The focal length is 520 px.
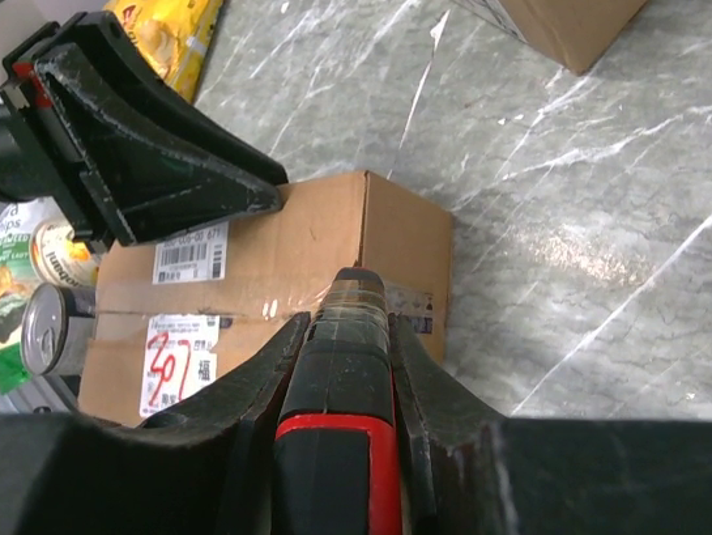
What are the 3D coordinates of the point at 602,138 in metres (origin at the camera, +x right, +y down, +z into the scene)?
(0.134, -0.070, 0.273)

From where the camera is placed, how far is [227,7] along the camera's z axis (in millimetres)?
517

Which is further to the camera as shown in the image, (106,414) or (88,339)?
(88,339)

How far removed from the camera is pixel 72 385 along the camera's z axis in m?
0.61

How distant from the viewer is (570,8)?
238 millimetres

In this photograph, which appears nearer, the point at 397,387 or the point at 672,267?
the point at 397,387

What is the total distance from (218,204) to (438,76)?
0.578 ft

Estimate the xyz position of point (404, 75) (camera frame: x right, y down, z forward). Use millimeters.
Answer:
(35, -137, 364)

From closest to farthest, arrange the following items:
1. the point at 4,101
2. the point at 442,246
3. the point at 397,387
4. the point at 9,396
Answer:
the point at 397,387, the point at 4,101, the point at 442,246, the point at 9,396

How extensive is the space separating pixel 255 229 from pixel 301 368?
0.20 m

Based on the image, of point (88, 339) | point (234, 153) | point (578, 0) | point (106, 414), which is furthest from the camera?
point (88, 339)

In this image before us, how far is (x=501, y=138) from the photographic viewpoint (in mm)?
310

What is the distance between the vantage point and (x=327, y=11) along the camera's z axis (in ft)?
1.39

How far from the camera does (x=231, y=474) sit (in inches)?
2.49

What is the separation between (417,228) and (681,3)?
179 millimetres

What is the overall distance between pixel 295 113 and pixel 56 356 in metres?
0.27

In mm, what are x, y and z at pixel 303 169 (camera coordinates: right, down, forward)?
(-42, -79, 412)

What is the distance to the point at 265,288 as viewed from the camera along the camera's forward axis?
0.28 m

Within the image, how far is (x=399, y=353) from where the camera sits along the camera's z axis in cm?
11.4

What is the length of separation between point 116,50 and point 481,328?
0.793 ft

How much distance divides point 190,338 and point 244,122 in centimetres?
23.6

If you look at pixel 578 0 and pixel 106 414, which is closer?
pixel 578 0

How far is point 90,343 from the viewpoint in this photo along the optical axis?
0.38m
